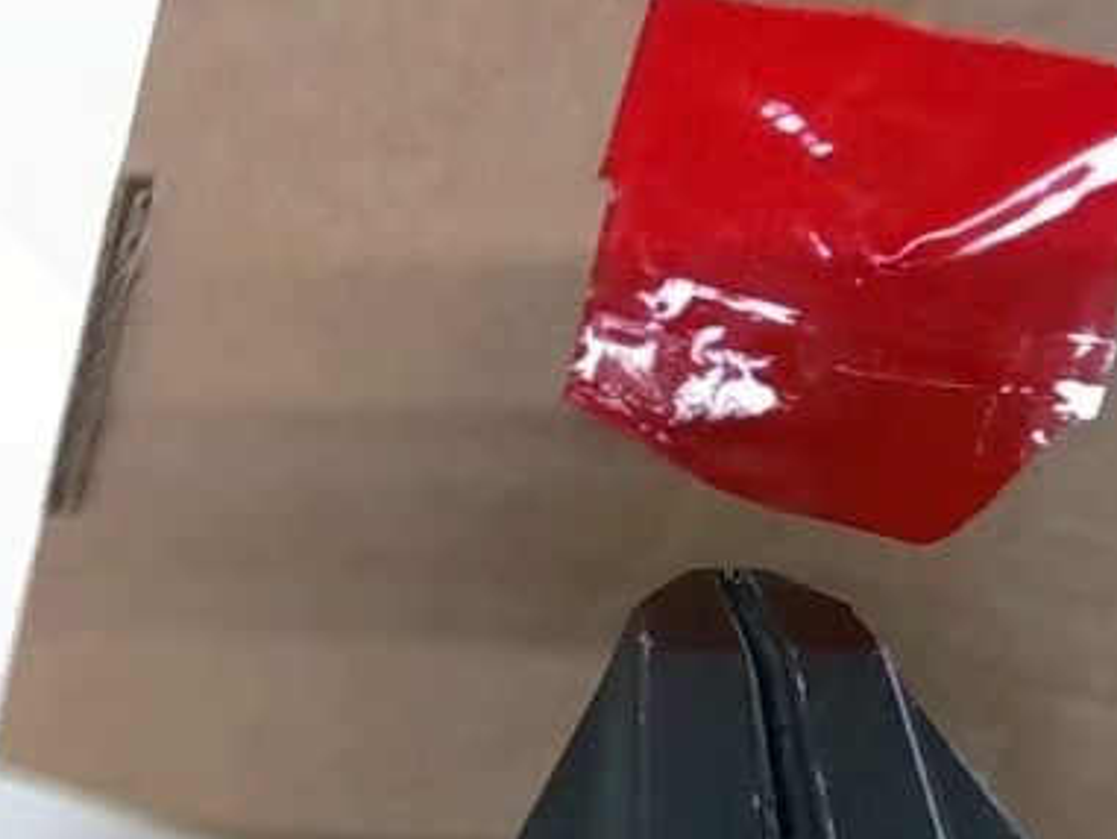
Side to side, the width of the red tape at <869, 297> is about 4.3 cm.
